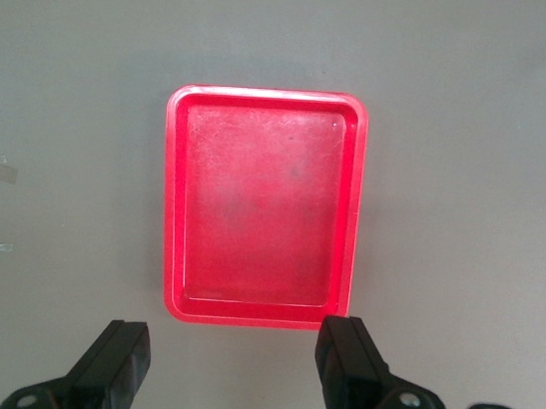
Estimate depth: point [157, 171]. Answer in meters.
About 0.541 meters from the camera.
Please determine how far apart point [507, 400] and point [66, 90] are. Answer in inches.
approx 31.7 inches
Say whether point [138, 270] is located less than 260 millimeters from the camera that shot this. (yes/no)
No.
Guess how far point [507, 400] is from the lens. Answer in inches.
I'd estimate 24.0 inches.
